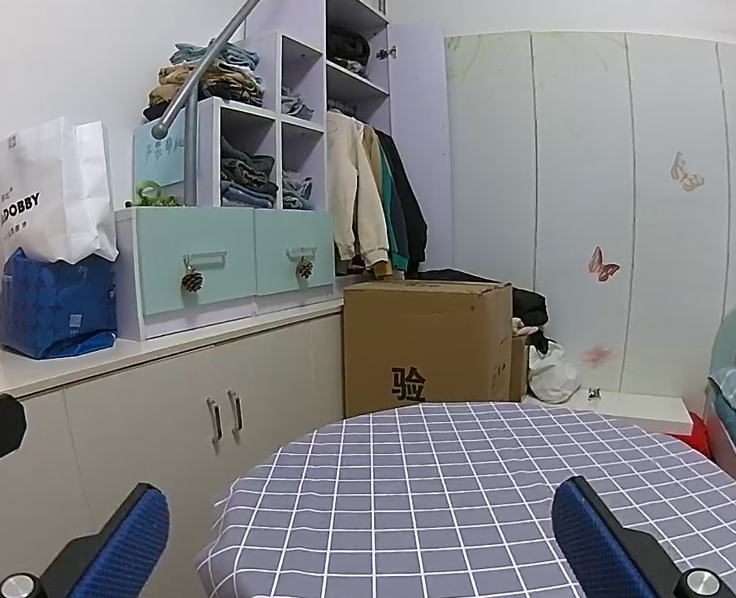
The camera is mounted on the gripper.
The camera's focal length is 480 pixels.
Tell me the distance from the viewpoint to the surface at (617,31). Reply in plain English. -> I'd estimate 1.58 m.
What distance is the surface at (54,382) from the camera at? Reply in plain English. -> Roughly 0.69 m.
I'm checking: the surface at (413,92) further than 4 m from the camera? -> No
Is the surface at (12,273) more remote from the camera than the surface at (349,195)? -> No
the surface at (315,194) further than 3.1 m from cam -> No
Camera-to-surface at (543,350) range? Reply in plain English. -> Around 1.73 m.
